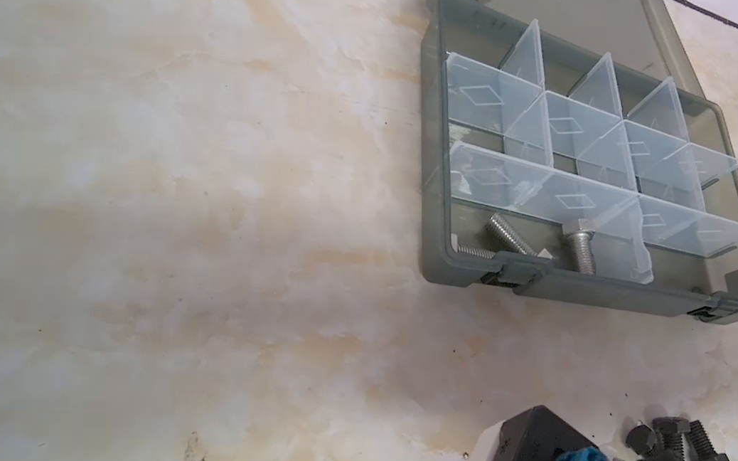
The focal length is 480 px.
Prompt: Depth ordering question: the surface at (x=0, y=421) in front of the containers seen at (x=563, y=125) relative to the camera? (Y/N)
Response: Y.

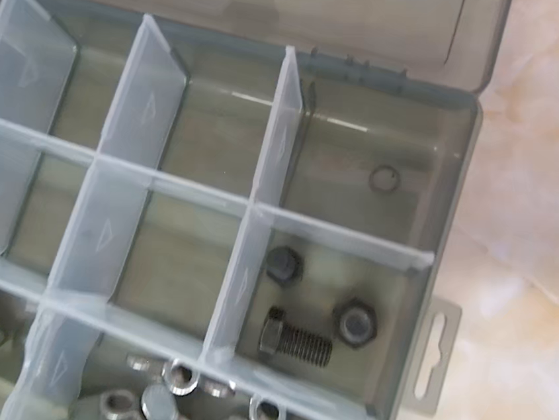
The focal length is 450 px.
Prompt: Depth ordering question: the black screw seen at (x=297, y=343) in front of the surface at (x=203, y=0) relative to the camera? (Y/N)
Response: Y.

